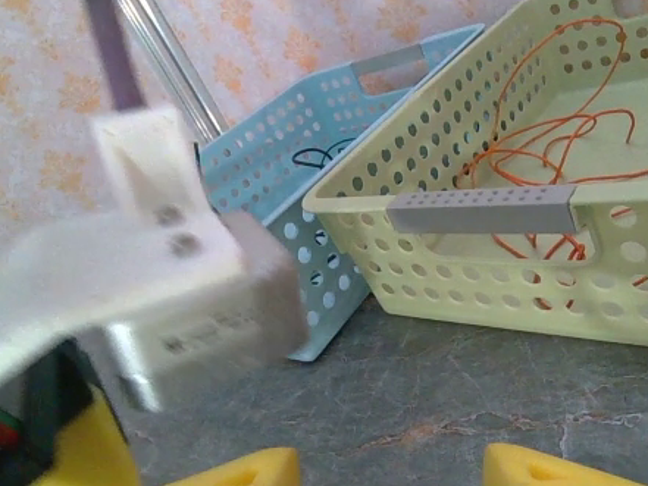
Which is farther out, pixel (622,338) or pixel (332,435)?
pixel (332,435)
Quick one: pixel (463,329) or pixel (600,250), which is farther out from the camera?
pixel (463,329)
Need depth of pixel (456,379) from the camera. Report lengths in cm.
25.3cm
Does the gap between the lens and pixel (584,319) exceed 12cm?
yes
does pixel (373,267) exceed 70cm in distance from the camera
no
Judging from the image, how far is pixel (584,319) from pixel (463,329) (cm)?
6.7cm
Estimate the real-world distance between pixel (456,379) and pixel (332,435). Report lengths in cm.
6.2cm
Find the real distance, not the image one, between pixel (622,338) and pixel (373,267). Report lengths in cm.
12.1cm
